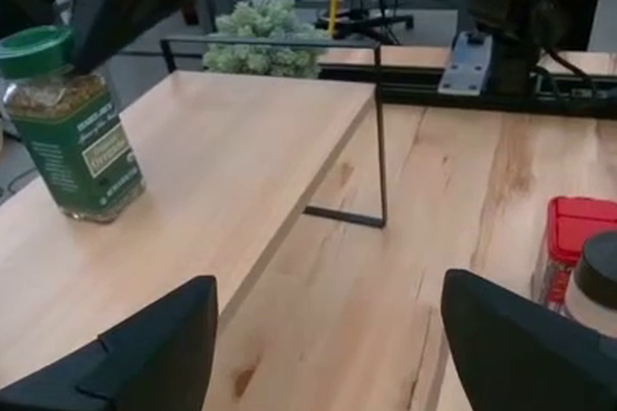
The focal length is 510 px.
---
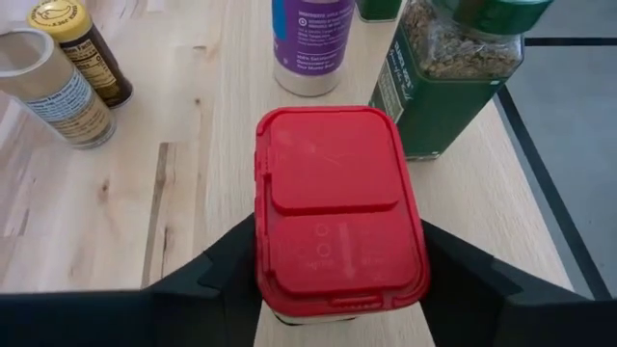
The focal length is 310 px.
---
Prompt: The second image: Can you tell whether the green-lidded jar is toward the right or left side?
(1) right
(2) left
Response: 1

